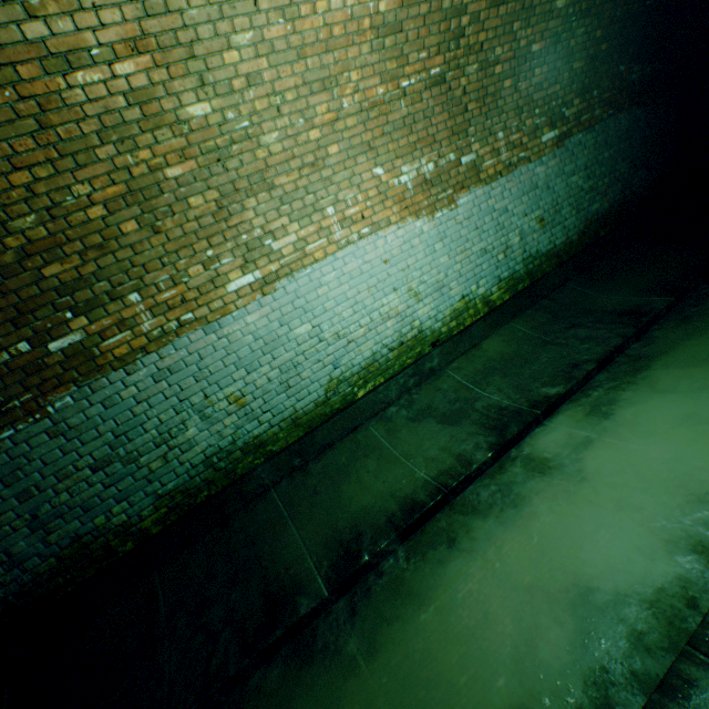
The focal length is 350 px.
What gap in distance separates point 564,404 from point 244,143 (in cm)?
407

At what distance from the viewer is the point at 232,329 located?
12.1 feet

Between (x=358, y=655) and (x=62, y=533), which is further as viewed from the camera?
(x=62, y=533)

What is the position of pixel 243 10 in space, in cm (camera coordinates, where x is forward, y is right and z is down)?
(282, -89, -274)

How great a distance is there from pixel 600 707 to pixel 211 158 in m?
4.51

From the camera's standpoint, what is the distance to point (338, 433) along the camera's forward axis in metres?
4.12

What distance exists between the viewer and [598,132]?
5.70m

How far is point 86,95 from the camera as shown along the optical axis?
2.62 meters

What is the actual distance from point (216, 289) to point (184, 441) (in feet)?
5.13

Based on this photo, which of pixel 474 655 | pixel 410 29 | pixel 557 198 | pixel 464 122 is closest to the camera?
pixel 474 655

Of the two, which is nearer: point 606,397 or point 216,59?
point 216,59

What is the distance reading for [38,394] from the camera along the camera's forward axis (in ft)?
10.1

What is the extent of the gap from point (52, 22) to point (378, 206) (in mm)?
2977

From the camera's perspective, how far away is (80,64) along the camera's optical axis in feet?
8.20

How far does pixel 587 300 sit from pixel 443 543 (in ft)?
13.3

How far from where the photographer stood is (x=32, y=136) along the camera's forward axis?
2580 mm

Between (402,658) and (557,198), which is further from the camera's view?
(557,198)

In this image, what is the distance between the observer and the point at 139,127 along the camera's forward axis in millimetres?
2896

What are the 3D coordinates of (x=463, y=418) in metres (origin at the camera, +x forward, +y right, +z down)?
(3.88, 1.19, 0.70)

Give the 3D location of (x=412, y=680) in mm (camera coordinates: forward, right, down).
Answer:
(2027, 333, 1866)

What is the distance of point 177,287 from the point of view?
3.42m

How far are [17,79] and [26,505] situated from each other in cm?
330

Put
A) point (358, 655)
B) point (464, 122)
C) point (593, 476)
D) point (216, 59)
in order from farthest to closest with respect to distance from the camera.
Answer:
point (464, 122), point (216, 59), point (593, 476), point (358, 655)
